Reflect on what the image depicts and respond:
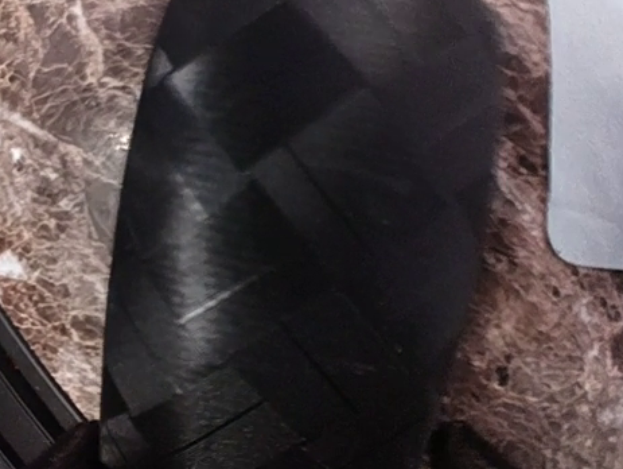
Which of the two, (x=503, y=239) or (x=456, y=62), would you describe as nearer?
(x=456, y=62)

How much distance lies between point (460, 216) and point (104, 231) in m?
0.084

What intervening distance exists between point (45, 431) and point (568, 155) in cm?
16.2

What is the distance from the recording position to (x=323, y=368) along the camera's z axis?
67mm

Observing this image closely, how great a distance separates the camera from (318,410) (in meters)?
0.068

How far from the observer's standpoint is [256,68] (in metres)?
0.060

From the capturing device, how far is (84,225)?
0.107m

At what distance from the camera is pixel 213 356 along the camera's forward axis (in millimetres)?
65

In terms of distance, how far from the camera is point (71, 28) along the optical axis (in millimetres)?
101

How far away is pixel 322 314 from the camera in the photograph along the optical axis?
6.5 cm

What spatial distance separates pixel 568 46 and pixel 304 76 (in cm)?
6.8

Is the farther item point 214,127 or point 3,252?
point 3,252

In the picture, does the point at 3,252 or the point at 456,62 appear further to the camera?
the point at 3,252

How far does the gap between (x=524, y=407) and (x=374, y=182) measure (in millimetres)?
74

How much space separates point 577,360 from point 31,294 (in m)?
0.143

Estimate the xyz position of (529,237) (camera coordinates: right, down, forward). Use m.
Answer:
(0.048, 0.001, 0.094)

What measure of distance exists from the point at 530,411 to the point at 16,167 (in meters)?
0.148

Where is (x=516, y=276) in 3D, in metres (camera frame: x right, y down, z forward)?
(0.045, 0.010, 0.095)

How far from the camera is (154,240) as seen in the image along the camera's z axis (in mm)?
63

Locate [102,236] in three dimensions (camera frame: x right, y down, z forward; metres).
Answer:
(-0.052, 0.001, 0.107)

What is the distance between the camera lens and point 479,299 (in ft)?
0.319
